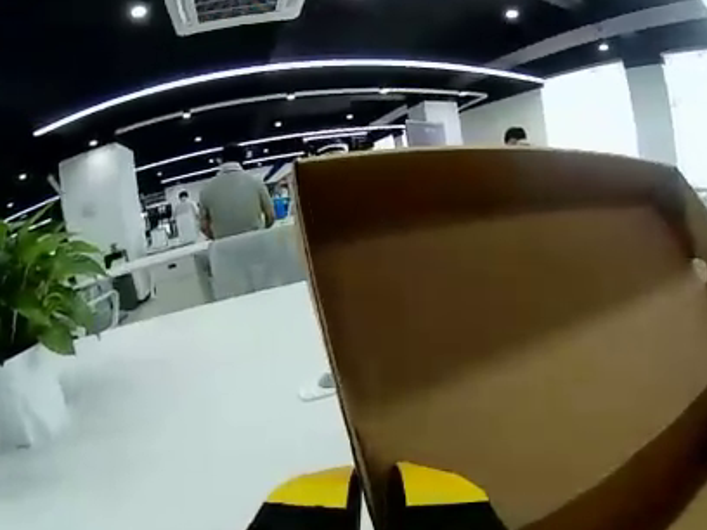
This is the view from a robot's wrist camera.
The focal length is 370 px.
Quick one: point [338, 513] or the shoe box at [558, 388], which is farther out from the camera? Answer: The shoe box at [558, 388].
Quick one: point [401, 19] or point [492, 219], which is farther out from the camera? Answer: Point [401, 19].
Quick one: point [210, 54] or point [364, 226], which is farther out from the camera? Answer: Point [210, 54].
